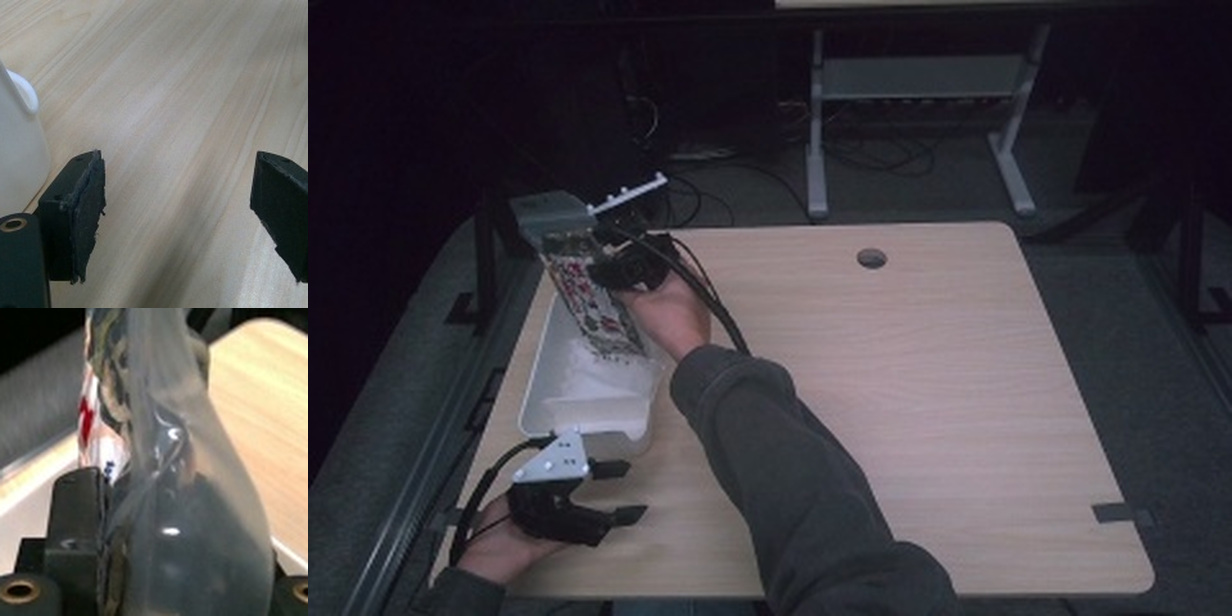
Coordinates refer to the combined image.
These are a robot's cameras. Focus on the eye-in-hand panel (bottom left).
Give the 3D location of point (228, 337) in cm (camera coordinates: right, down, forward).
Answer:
(6.0, -10.4, 44.6)

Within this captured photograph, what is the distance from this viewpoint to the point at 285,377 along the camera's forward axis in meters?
0.411

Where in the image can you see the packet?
[169, 531]

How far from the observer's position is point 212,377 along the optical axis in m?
0.414

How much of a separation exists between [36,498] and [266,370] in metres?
0.242

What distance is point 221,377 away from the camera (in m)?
0.414

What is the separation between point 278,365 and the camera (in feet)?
1.379

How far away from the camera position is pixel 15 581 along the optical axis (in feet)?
0.238

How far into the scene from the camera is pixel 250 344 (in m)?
0.438

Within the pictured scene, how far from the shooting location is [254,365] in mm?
421

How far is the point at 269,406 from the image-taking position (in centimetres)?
39.4

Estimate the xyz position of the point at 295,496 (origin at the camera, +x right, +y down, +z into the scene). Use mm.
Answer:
(88, 22, 344)
